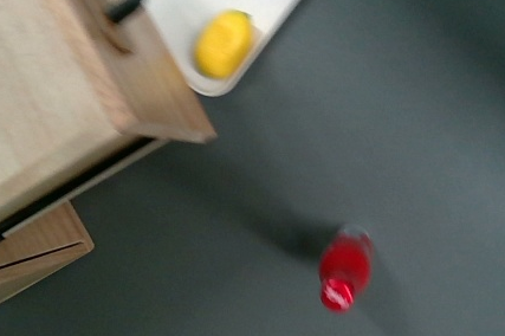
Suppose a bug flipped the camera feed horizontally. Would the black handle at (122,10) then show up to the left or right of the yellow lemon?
right

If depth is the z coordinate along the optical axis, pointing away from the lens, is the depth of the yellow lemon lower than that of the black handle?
no

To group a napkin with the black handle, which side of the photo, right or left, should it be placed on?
left

